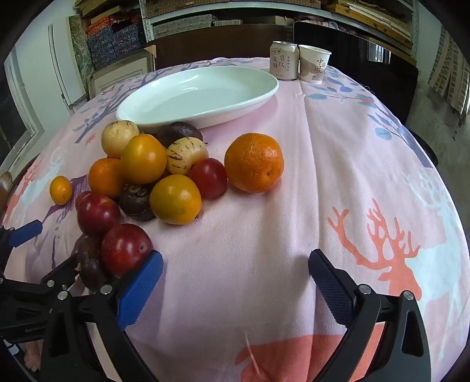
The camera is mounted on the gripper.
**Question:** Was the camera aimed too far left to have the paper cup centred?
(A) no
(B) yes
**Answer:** B

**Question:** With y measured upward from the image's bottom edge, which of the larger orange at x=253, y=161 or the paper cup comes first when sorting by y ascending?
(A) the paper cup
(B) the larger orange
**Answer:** B

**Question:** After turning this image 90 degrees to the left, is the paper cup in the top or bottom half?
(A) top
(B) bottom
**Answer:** A

